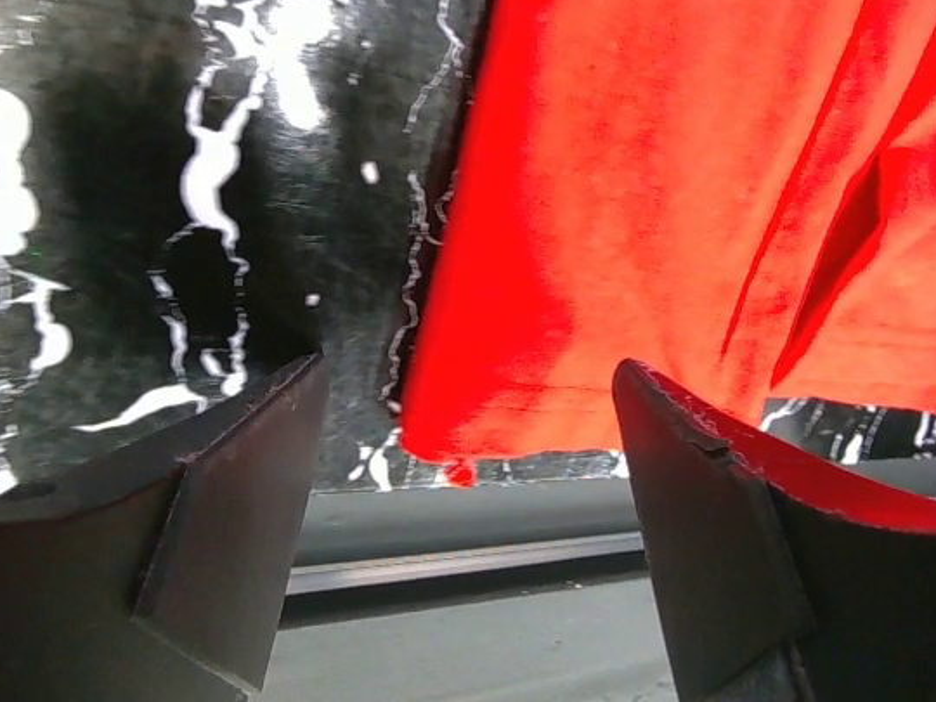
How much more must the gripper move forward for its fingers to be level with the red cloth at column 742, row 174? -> 5.1 centimetres
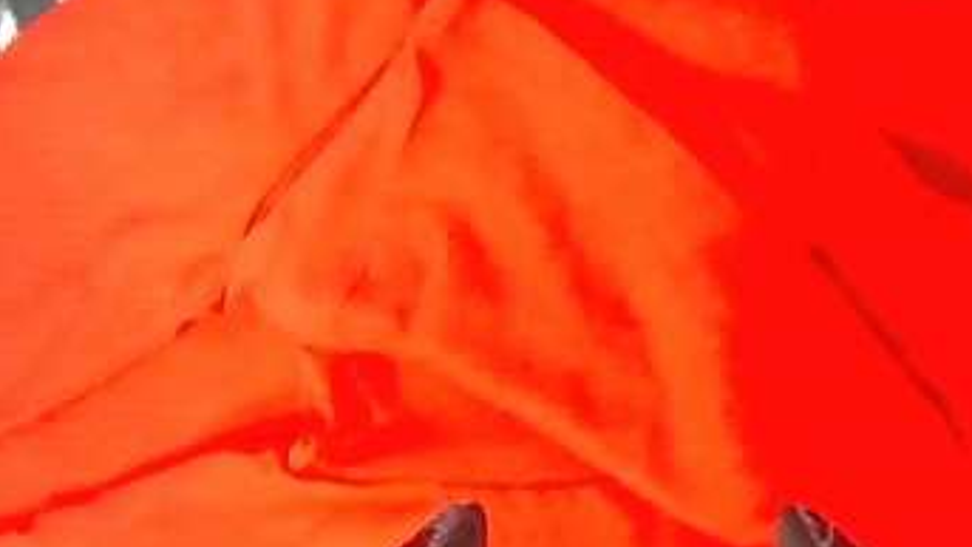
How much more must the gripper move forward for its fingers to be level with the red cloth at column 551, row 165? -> 12.9 centimetres
